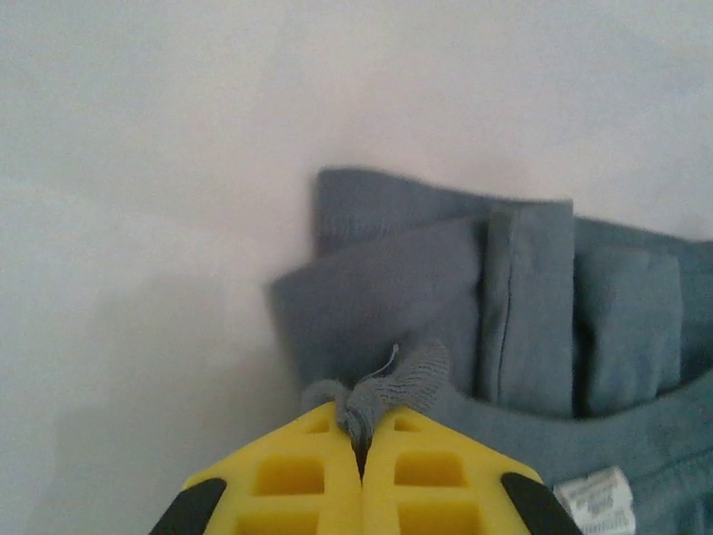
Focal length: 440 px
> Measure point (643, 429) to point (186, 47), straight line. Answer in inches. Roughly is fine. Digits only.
8
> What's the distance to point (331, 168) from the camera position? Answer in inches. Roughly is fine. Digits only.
5
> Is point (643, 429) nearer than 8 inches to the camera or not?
yes
